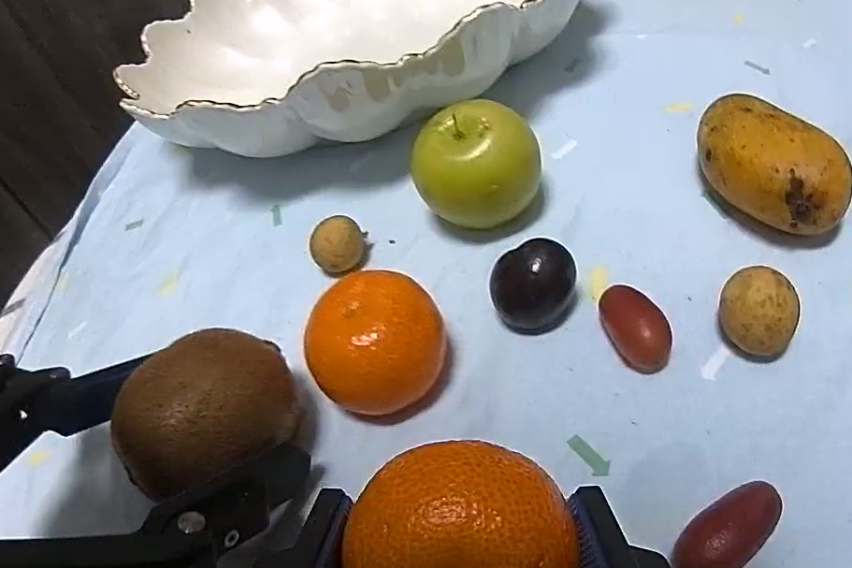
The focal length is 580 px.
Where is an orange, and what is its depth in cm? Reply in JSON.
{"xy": [457, 545], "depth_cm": 9.3}
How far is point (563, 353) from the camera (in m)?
0.181
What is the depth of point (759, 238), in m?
0.185
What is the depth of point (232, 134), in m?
0.224
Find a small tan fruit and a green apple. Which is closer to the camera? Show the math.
Small tan fruit: pixel (338, 244), depth: about 21.5 cm
Green apple: pixel (473, 164), depth: about 19.1 cm
Depths: 19.1 < 21.5
Closer: green apple
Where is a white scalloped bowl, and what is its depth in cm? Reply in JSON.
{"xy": [380, 21], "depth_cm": 34.3}
